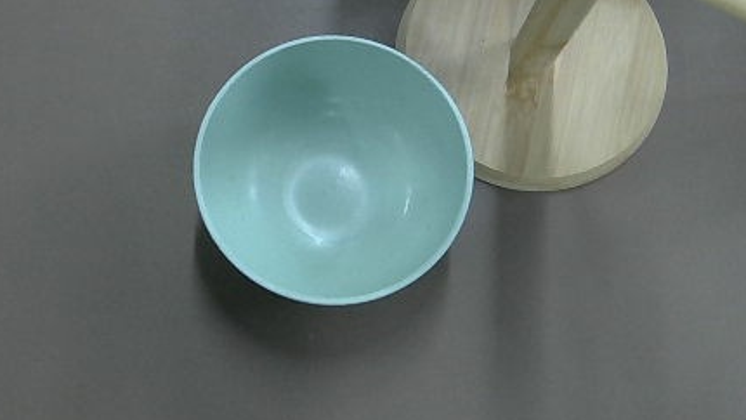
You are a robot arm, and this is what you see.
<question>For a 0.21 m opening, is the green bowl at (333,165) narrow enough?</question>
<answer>Yes.</answer>
